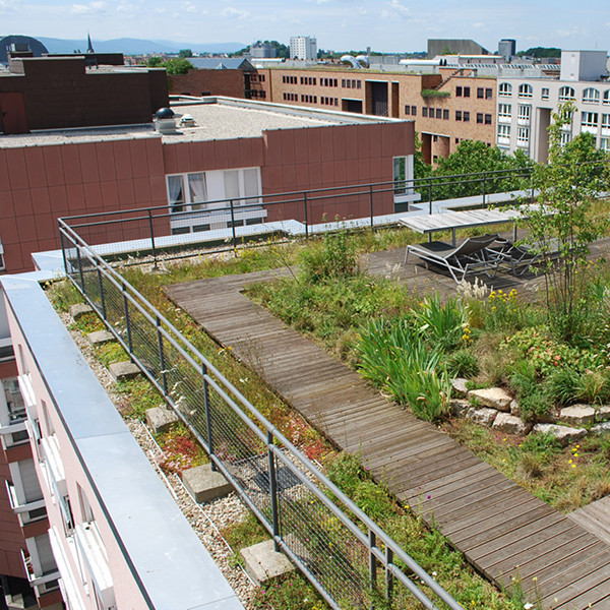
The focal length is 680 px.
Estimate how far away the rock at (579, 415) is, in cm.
660.9
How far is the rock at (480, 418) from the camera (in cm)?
680.1
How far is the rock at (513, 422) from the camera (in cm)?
663.3
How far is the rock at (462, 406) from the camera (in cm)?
700.4
